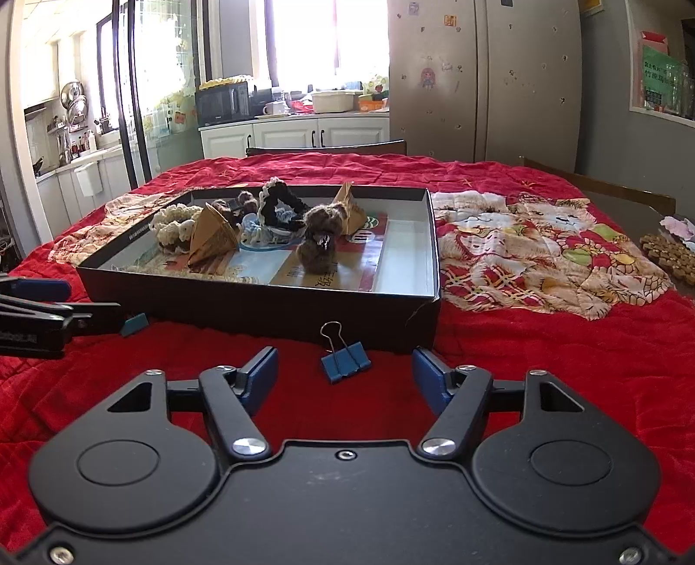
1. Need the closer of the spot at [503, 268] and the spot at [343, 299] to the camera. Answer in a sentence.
I'd say the spot at [343, 299].
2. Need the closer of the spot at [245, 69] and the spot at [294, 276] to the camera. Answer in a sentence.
I'd say the spot at [294, 276].
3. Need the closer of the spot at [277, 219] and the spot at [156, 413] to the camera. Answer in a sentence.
I'd say the spot at [156, 413].
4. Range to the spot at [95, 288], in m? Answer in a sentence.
It's 0.237 metres away.
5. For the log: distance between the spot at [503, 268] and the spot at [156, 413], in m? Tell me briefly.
Roughly 0.282 metres.
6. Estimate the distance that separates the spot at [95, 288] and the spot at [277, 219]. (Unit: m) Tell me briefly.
Roughly 0.195 metres in a straight line.
